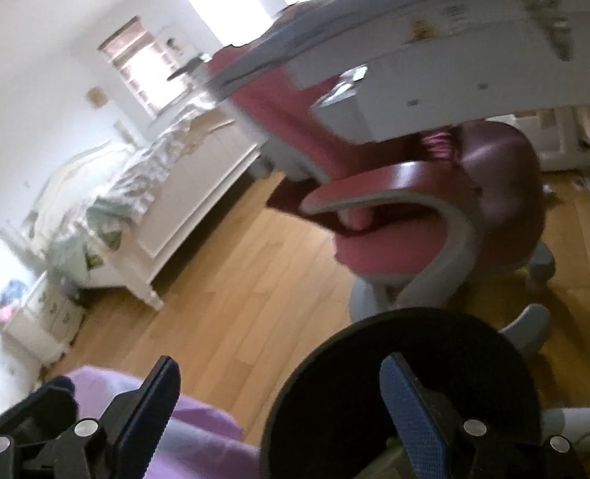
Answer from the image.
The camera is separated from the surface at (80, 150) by 3.38 m.
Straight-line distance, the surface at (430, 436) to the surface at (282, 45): 0.19 m.
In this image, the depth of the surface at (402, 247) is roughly 0.49 m.
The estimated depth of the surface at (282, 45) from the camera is 0.16 m.
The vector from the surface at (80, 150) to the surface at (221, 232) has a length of 2.73 m.
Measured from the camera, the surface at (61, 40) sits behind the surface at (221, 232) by 0.66 m.
